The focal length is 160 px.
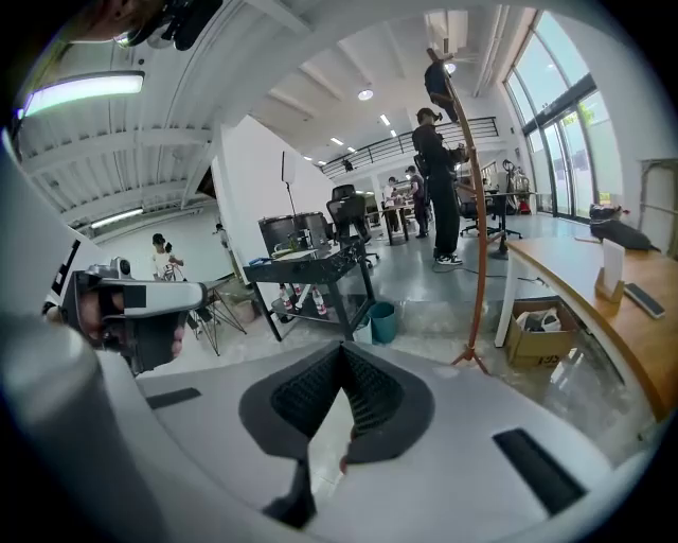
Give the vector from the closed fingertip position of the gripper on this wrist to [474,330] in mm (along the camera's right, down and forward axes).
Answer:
(705, 285, 562)

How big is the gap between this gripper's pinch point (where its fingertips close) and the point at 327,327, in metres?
1.683

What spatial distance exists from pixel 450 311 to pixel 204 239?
6279 mm

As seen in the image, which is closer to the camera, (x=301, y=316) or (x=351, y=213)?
(x=301, y=316)

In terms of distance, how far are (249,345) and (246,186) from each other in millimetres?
1962

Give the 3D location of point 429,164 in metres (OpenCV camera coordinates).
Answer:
(0.904, -1.040, 1.362)

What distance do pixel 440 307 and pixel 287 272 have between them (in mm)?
1141

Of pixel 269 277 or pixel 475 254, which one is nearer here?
pixel 269 277

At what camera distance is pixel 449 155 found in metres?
1.206

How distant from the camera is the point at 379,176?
5755mm

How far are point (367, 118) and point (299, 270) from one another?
21.650 ft

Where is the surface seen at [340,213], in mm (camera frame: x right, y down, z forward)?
(-10, -694, 2055)

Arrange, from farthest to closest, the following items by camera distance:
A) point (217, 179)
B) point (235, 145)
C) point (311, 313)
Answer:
point (217, 179), point (235, 145), point (311, 313)

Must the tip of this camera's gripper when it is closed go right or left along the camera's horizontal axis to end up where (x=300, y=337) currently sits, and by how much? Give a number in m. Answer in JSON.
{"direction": "left", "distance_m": 0.429}

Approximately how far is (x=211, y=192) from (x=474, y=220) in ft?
18.988

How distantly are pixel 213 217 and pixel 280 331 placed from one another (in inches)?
199.76

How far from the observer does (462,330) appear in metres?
1.046

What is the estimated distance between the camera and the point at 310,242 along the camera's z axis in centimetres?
143.5

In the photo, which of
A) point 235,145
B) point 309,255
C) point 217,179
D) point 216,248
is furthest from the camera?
point 216,248

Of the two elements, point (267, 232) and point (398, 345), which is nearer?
point (398, 345)

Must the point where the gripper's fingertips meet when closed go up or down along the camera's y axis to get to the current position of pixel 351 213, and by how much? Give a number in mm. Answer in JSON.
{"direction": "up", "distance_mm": 739}

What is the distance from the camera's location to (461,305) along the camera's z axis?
3.285 ft

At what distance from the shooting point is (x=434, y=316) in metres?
1.133

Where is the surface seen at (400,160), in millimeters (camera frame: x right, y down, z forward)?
(2206, -3911, 5113)

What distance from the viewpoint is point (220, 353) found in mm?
1513

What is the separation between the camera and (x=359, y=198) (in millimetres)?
1962

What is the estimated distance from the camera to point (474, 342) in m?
0.692
